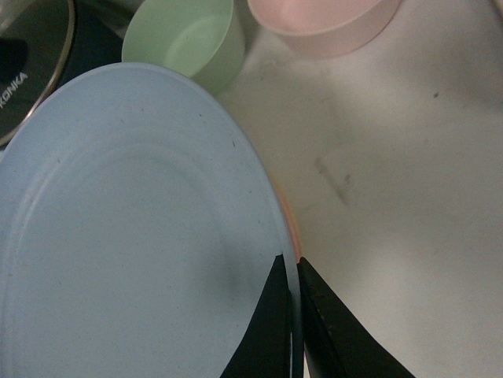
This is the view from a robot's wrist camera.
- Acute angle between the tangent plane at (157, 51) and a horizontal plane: 61 deg
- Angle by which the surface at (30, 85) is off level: 5 deg
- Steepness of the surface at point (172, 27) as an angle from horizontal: 62 deg
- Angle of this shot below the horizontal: 60 deg
